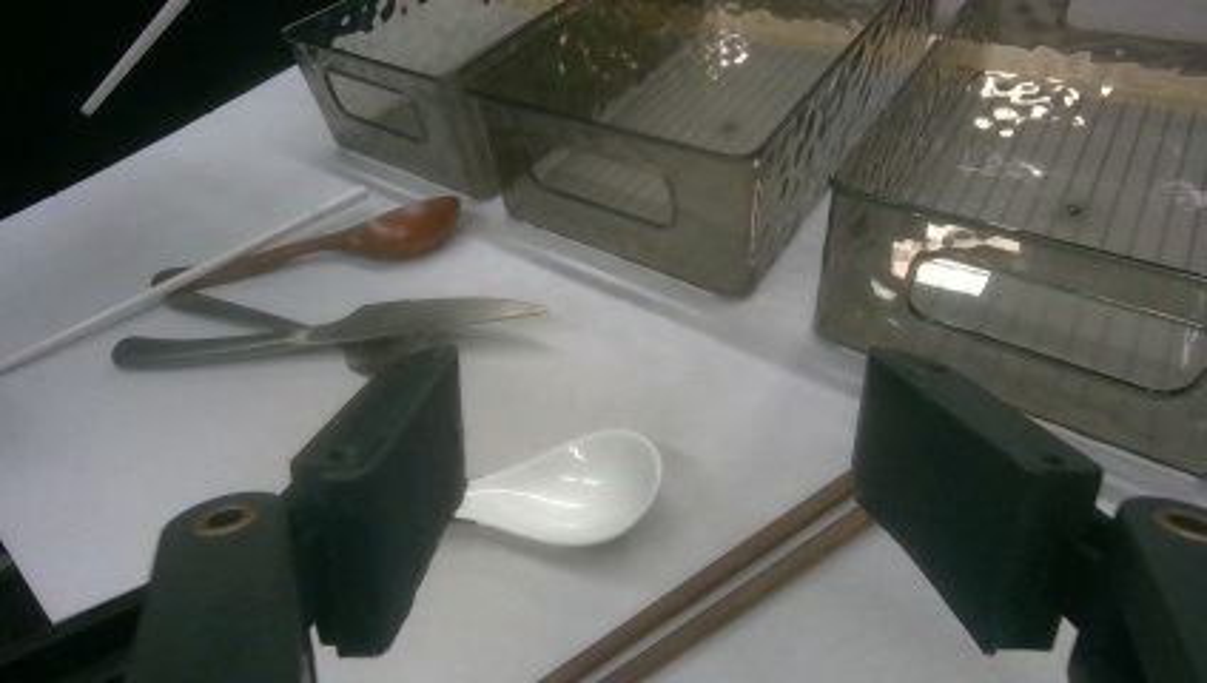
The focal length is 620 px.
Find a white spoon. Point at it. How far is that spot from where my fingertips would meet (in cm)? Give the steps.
Where the fingertips would meet: pixel (651, 378), depth ≈ 11.2 cm
White spoon: pixel (570, 493), depth ≈ 23.3 cm
Ahead = object depth - fingertip depth = 23.3 - 11.2 = 12.1 cm
Right of the fingertips ≈ -2.1 cm
Down from the fingertips ≈ 5.1 cm
Straight-line distance = √(ahead² + right² + down²) = √(12.1² + (-2.1)² + 5.1²) = 13.3 cm
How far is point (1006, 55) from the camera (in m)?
0.369
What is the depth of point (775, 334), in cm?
27.0
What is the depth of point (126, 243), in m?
0.385
